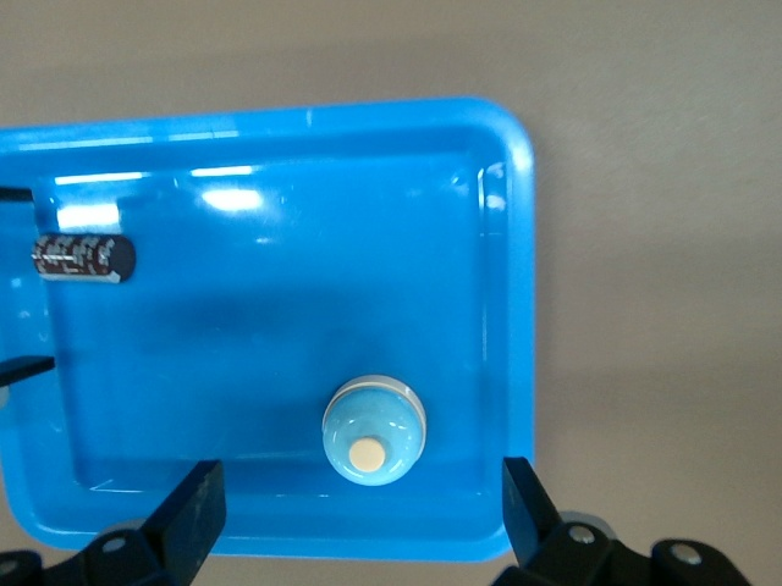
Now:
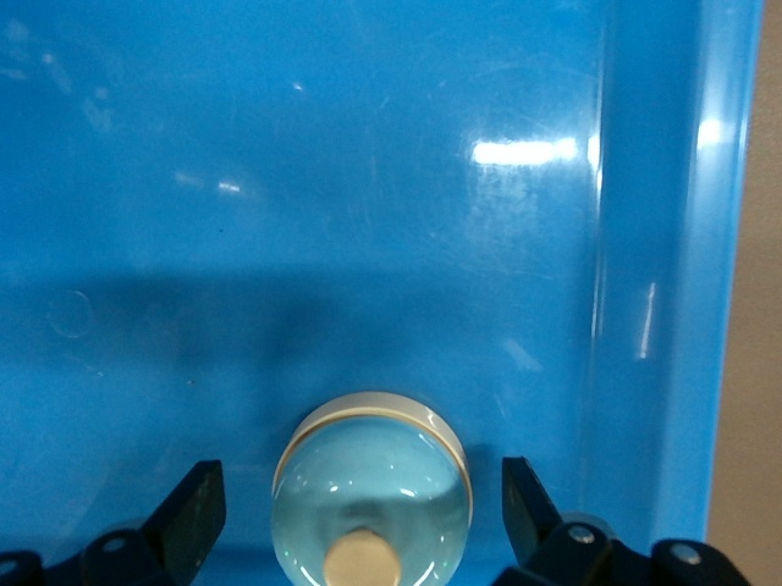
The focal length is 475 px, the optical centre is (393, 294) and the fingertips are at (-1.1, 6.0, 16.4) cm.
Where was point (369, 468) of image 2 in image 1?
[371, 410]
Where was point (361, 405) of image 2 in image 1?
[368, 381]
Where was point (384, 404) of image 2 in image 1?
[380, 381]
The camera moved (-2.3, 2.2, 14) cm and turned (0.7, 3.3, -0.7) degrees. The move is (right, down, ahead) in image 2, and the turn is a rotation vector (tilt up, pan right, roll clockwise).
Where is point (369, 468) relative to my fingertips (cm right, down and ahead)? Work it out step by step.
Match in image 1: (371, 410)
Lens distortion: small
Without the rotation = (371, 410) rotated by (-0.7, -3.3, 0.7) degrees = (342, 416)
Parallax in y = 416 - 468 = -52 px
Pixels from centre = 416 - 294 = 122 px
Depth = (focal length * move down - pixels from centre * move ahead) / parallax = (475 * 2.2 - 122 * 14) / (-52) = (1045 - 1708) / (-52) = -663 / (-52) = 12.8 cm
Right of the camera = (x - centre x) * depth / focal length = (369 - 393) * 12.8 / 475 = -0.6 cm
Down from the camera = (y - centre y) * depth / focal length = (468 - 294) * 12.8 / 475 = 4.7 cm
Offset = (right, down, depth) - fingertips = (-0.6, 4.7, 12.8) - (-1.1, 6.0, 16.4) = (0.5, -1.3, -3.6) cm
Would the fingertips close on that exact spot? maybe
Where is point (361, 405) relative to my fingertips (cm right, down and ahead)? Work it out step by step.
Match in image 1: (368, 381)
Lens distortion: small
Without the rotation = (368, 381) rotated by (-0.7, -3.3, 0.7) degrees = (339, 387)
Parallax in x = 339 - 361 = -22 px
Pixels from centre = 339 - 393 = -54 px
Depth = (focal length * move right - pixels from centre * move ahead) / parallax = (475 * (-2.3) - (-54) * 14) / (-22) = (-1092.5 - (-756)) / (-22) = -336.5 / (-22) = 15.3 cm
Right of the camera = (x - centre x) * depth / focal length = (361 - 393) * 15.3 / 475 = -1.0 cm
Down from the camera = (y - centre y) * depth / focal length = (405 - 294) * 15.3 / 475 = 3.6 cm
Offset = (right, down, depth) - fingertips = (-1.0, 3.6, 15.3) - (-1.1, 6.0, 16.4) = (0.1, -2.4, -1.1) cm
Would the fingertips close on that exact spot? no
